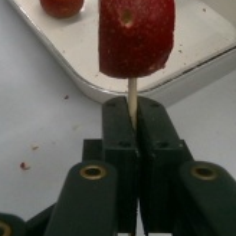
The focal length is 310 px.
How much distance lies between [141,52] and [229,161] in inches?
4.18

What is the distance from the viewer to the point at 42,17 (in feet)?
0.655

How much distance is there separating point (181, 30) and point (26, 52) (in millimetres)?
108

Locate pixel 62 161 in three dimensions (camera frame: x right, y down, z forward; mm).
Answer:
(-26, 21, 147)

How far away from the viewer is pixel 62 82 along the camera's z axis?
6.88 inches

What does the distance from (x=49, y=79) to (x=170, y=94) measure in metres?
0.071

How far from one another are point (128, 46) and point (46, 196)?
8.3cm

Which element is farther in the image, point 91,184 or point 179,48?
point 179,48

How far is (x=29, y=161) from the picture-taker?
5.64 inches

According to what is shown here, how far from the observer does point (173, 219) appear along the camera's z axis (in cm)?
7.7

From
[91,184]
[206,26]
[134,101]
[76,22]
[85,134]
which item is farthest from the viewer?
[206,26]

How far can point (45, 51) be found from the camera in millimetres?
187

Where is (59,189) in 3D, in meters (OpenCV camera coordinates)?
(-0.026, 0.032, 0.139)

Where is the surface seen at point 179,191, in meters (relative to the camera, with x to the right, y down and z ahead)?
(0.013, 0.016, 0.070)

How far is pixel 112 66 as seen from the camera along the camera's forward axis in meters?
0.086

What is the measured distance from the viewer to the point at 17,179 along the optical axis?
0.451 feet

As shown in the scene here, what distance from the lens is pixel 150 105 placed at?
9.6cm

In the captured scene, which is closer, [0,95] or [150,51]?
[150,51]

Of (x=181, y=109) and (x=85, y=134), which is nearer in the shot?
(x=85, y=134)

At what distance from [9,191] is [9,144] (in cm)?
2.4

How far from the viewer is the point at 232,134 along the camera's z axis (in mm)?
177

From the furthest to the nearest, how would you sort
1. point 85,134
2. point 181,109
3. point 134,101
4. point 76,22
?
point 76,22 > point 181,109 > point 85,134 > point 134,101

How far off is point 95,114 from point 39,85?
0.035m
